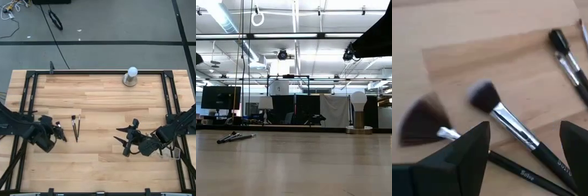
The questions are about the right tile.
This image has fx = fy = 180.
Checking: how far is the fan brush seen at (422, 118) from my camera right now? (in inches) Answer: That's 5.5 inches.
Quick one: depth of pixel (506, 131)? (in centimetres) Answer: I'd say 14.8 centimetres.
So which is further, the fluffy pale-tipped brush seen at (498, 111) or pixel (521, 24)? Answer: Pixel (521, 24) is more distant.
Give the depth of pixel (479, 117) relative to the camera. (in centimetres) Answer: It's roughly 14.6 centimetres from the lens.
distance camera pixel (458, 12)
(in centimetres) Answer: About 16.2 centimetres from the camera.
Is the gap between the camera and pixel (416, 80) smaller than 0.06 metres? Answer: no
